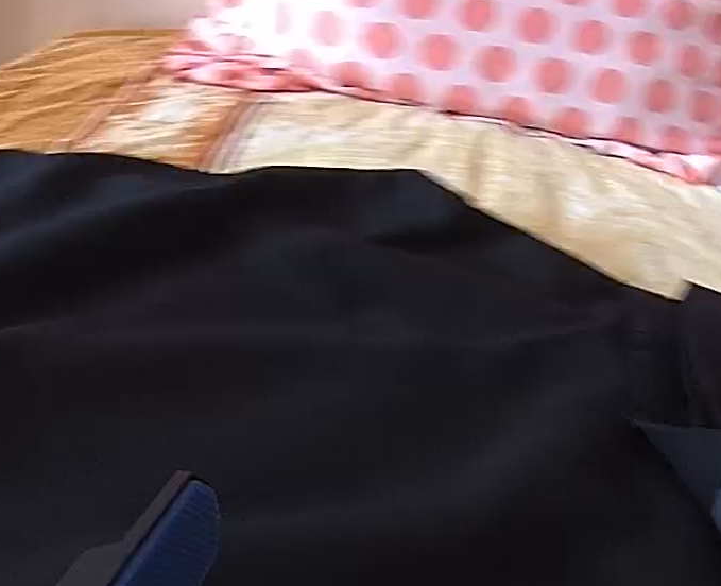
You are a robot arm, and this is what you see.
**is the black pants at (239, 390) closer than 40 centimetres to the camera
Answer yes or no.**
yes

